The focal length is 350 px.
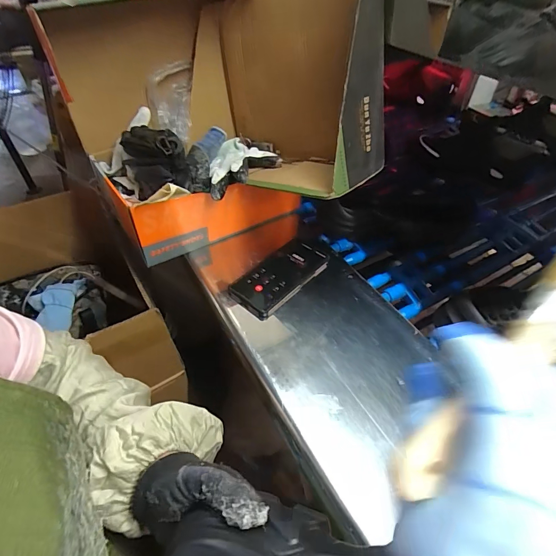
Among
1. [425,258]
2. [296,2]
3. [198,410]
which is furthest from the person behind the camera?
[425,258]

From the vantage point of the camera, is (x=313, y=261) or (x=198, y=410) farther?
(x=313, y=261)

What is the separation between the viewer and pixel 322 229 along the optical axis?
673 mm

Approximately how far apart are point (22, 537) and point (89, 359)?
214 mm

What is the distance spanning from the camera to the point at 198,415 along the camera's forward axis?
339mm

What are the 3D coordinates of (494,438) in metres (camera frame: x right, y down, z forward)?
(0.083, 0.062, 0.133)

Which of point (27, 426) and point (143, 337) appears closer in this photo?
point (27, 426)

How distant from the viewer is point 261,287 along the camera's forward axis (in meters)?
0.534

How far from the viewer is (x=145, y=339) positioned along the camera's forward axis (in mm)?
591

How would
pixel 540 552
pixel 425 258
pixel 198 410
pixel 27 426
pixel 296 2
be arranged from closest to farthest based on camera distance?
pixel 540 552 → pixel 27 426 → pixel 198 410 → pixel 296 2 → pixel 425 258

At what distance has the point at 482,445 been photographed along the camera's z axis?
5.30 inches

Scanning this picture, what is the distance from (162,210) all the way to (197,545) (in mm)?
409

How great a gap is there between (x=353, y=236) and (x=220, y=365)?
56.4 cm

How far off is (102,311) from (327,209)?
604 millimetres

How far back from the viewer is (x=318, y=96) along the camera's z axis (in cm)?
71.4

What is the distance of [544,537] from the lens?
0.119 metres

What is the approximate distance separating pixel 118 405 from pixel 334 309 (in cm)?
31.1

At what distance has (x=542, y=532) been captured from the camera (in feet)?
0.392

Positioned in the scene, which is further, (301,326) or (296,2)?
(296,2)

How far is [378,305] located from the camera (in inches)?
20.94

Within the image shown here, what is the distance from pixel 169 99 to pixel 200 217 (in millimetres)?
244

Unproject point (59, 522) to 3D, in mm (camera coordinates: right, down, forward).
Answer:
(-121, 135, 192)

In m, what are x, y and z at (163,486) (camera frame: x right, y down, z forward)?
(-0.087, 0.159, 0.264)
